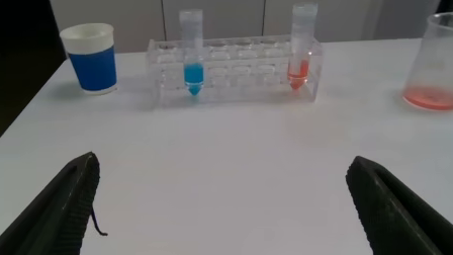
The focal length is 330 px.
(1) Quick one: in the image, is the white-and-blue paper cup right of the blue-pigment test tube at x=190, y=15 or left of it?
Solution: Left
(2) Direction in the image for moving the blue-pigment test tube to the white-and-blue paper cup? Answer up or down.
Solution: Down
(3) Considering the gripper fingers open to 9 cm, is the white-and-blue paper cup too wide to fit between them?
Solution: Nope
